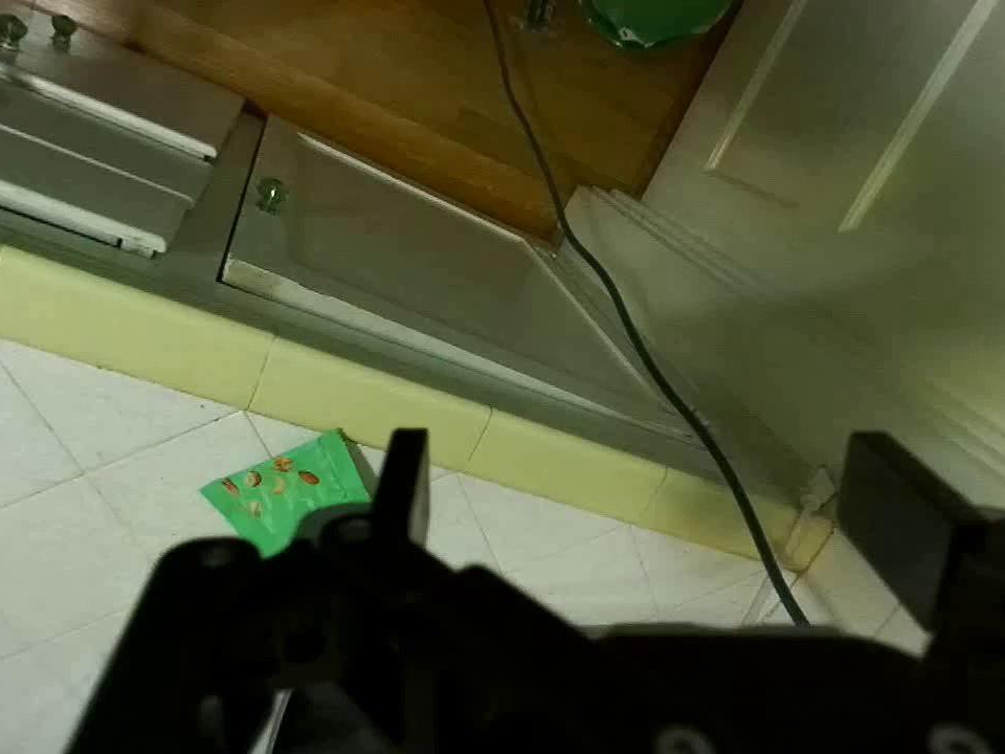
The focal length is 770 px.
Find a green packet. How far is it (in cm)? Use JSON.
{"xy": [307, 480], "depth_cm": 51.2}
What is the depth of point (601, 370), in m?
0.801
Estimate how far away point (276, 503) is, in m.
0.514
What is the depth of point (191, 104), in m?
0.919
